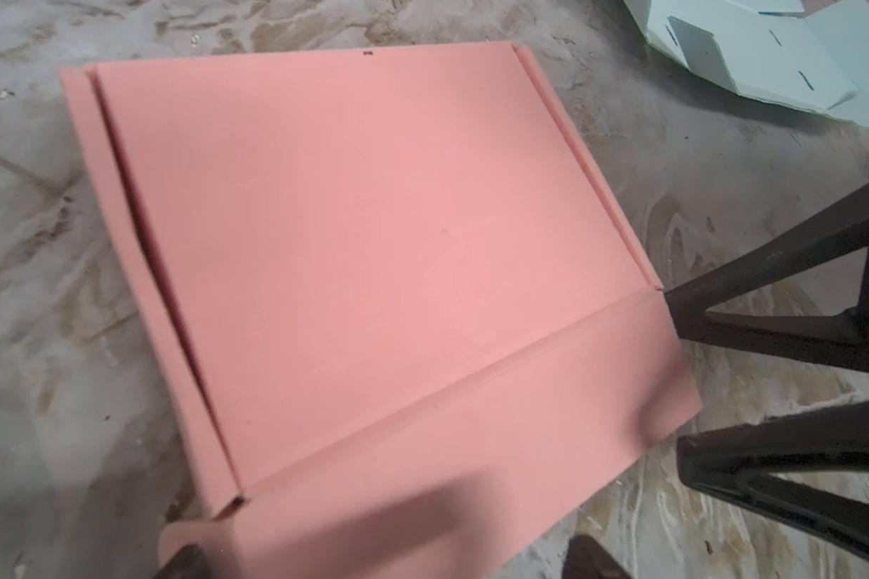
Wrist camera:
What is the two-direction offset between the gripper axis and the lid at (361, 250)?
Left 0.5 centimeters and up 4.3 centimeters.
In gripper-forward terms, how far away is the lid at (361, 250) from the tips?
Approximately 5.5 centimeters.
